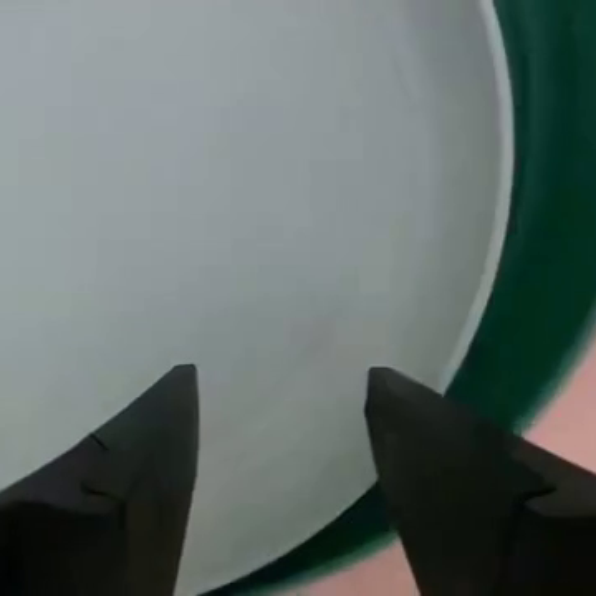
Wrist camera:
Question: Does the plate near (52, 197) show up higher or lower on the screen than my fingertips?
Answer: higher

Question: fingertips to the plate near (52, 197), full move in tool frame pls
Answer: left 6.8 cm, up 2.8 cm, forward 7.1 cm

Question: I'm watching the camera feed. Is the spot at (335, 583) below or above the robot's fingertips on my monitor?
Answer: below

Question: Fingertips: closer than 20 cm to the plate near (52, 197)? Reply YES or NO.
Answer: YES

